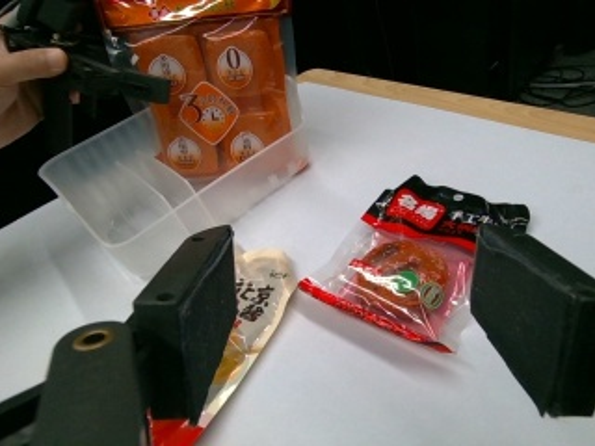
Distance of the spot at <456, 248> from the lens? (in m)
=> Approximately 0.28 meters.
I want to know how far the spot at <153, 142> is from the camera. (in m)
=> Its depth is about 0.45 meters.
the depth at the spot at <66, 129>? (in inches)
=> 16 inches.
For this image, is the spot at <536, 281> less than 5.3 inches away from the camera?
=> Yep.
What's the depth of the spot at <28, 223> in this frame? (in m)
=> It's roughly 0.52 meters from the lens.
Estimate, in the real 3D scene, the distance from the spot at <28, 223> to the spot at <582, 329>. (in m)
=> It comes to 0.59 meters.
